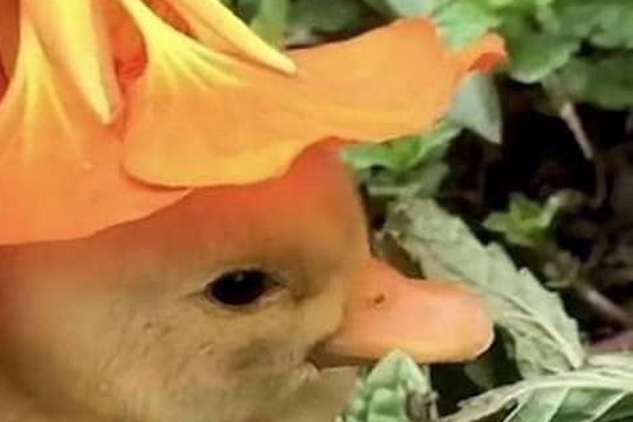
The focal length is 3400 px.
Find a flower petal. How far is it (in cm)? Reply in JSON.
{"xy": [276, 110], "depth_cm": 31.9}
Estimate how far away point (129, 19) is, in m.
0.333
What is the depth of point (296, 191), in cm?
32.5
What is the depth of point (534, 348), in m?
0.356
